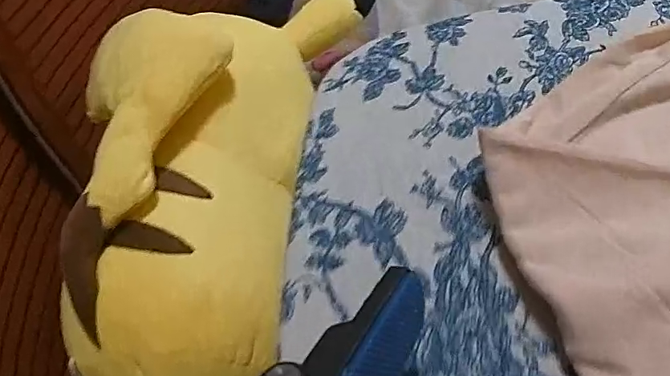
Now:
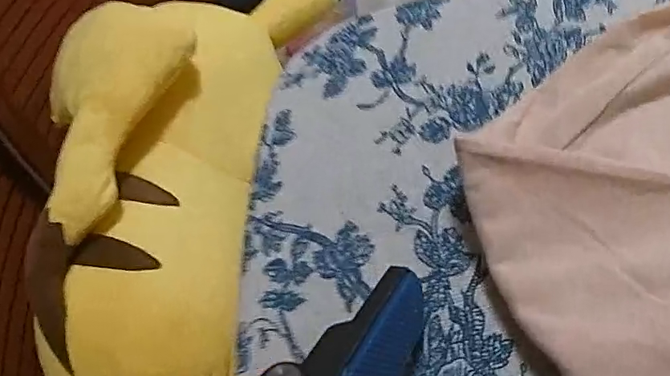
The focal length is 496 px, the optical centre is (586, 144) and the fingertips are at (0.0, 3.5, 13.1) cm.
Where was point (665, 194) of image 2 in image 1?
[650, 180]
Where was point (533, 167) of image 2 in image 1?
[542, 155]
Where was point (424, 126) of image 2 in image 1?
[451, 124]
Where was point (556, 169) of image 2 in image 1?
[561, 157]
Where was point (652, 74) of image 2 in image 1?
[643, 85]
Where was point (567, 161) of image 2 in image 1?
[570, 151]
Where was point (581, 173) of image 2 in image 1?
[582, 161]
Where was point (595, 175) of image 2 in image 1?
[593, 163]
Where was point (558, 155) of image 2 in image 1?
[563, 147]
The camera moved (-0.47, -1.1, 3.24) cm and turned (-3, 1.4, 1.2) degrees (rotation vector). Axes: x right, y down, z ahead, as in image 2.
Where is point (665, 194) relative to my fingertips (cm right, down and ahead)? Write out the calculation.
Match in image 1: (650, 180)
Lens distortion: small
Corrected for the turn = (650, 180) rotated by (3, -1.4, -1.2) degrees = (638, 153)
Disparity in y = 153 - 194 = -41 px
Pixels from centre = 153 - 144 = 9 px
Depth = (focal length · move down - pixels from centre · move ahead) / disparity = (496 · (-1.1) - 9 · 3.24) / (-41) = (-545.6 - 29.16) / (-41) = -574.76 / (-41) = 14.0 cm
Right of the camera = (x - centre x) · depth / focal length = (665 - 586) · 14.0 / 496 = 2.2 cm
Down from the camera = (y - centre y) · depth / focal length = (194 - 144) · 14.0 / 496 = 1.4 cm
From the fingertips = (right, down, depth) - fingertips = (2.2, 1.4, 14.0) - (0.0, 3.5, 13.1) = (2.2, -2.1, 0.9) cm
Between the fingers? maybe
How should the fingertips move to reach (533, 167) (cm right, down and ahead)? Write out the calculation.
Match in image 1: (542, 155)
Lens distortion: small
Corrected for the turn = (542, 155) rotated by (3, -1.4, -1.2) degrees = (530, 130)
Disparity in y = 130 - 167 = -37 px
Pixels from centre = 130 - 144 = -14 px
Depth = (focal length · move down - pixels from centre · move ahead) / disparity = (496 · (-1.1) - (-14) · 3.24) / (-37) = (-545.6 - (-45.36)) / (-37) = -500.24 / (-37) = 13.5 cm
Right of the camera = (x - centre x) · depth / focal length = (533 - 586) · 13.5 / 496 = -1.4 cm
Down from the camera = (y - centre y) · depth / focal length = (167 - 144) · 13.5 / 496 = 0.6 cm
From the fingertips = (right, down, depth) - fingertips = (-1.4, 0.6, 13.5) - (0.0, 3.5, 13.1) = (-1.4, -2.9, 0.4) cm
Between the fingers? no
